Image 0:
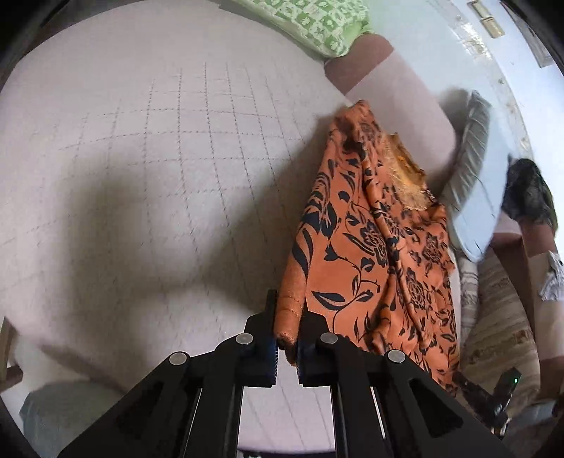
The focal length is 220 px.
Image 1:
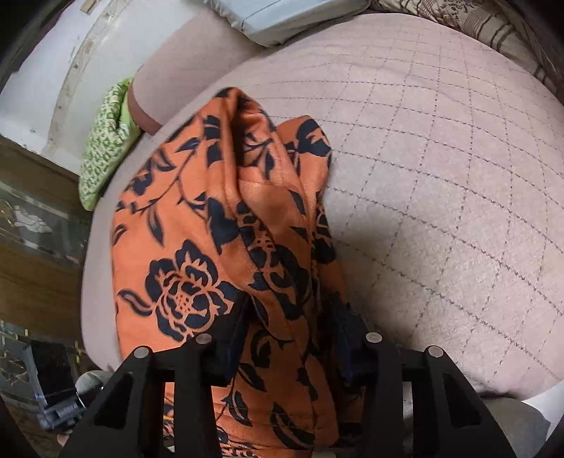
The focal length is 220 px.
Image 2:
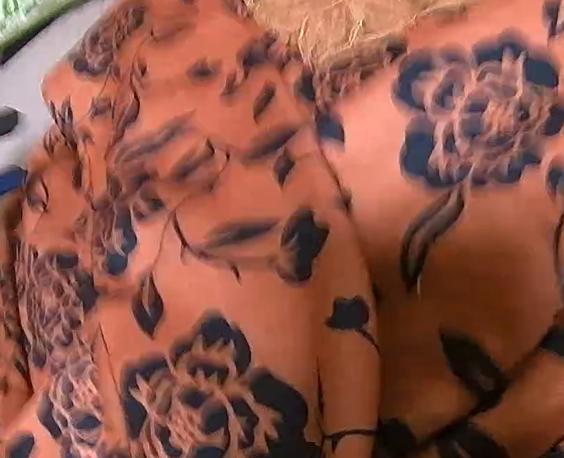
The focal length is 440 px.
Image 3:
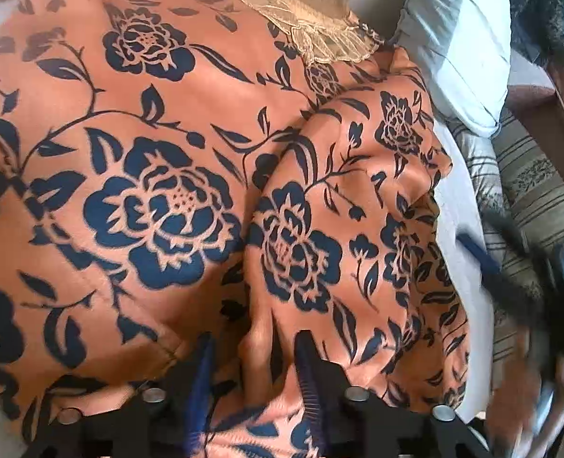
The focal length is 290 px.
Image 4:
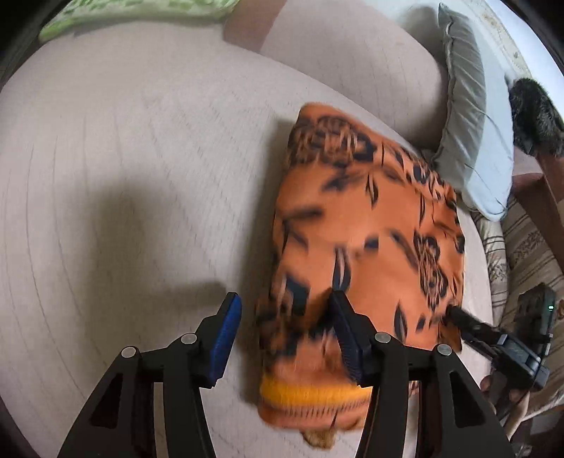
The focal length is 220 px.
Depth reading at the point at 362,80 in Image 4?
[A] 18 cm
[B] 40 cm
B
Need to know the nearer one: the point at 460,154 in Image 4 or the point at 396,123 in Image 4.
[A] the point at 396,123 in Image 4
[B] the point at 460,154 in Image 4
B
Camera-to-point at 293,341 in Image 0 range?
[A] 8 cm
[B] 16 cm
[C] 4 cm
A
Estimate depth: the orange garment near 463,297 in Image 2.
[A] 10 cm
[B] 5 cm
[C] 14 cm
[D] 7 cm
C
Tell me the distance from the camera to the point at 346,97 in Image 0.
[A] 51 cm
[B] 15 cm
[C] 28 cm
A
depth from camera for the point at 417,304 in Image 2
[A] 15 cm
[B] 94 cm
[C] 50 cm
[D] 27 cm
A
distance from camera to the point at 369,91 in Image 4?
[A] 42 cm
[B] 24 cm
A
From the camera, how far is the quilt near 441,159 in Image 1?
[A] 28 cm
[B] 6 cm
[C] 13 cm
C
